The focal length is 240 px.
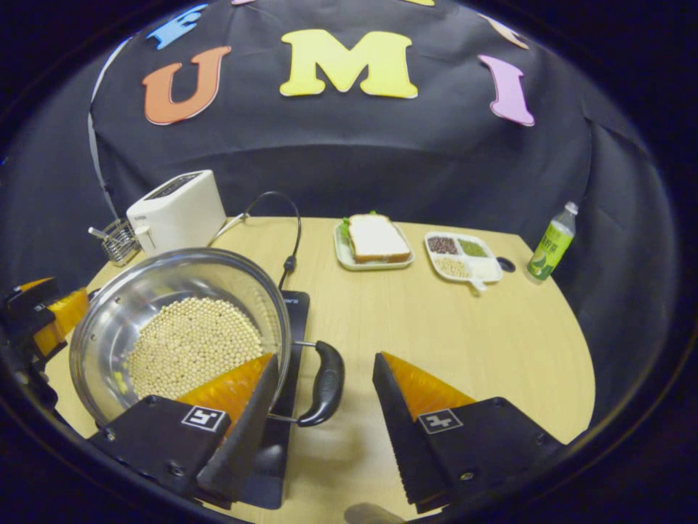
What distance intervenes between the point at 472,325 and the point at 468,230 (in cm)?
33.6

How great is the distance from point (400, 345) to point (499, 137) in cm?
69.1

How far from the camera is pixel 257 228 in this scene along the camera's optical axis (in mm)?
519

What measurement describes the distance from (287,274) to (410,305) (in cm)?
21.9

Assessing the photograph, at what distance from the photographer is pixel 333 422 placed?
20.0 centimetres

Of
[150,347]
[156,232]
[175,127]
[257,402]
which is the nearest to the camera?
[257,402]

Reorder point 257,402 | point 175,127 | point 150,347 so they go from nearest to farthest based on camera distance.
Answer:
point 257,402 < point 150,347 < point 175,127

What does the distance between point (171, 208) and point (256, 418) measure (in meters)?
0.399

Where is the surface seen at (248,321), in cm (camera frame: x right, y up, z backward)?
(-11.3, -7.6, -23.8)

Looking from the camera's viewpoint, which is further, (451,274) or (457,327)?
(451,274)

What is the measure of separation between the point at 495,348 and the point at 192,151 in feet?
2.866

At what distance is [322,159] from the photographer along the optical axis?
0.559m

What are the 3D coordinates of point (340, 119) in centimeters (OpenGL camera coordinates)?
(-1.1, 40.8, -49.0)

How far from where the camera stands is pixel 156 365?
6.82 inches

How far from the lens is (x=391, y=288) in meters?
0.393

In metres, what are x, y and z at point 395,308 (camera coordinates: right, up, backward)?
(0.074, -0.083, -0.357)

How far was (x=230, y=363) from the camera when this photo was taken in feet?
0.648

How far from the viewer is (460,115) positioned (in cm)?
46.3

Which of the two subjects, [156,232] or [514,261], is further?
[514,261]

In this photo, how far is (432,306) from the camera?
0.365 m

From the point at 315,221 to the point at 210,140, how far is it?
0.410 metres

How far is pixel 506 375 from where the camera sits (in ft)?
0.829

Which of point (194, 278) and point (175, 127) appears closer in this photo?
point (194, 278)
